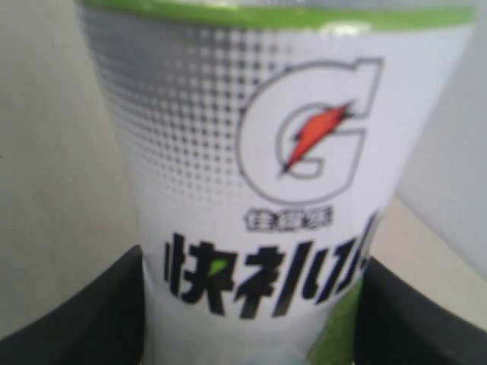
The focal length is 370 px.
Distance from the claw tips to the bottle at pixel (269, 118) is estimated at 7.7 centimetres.
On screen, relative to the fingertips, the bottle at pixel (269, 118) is higher.
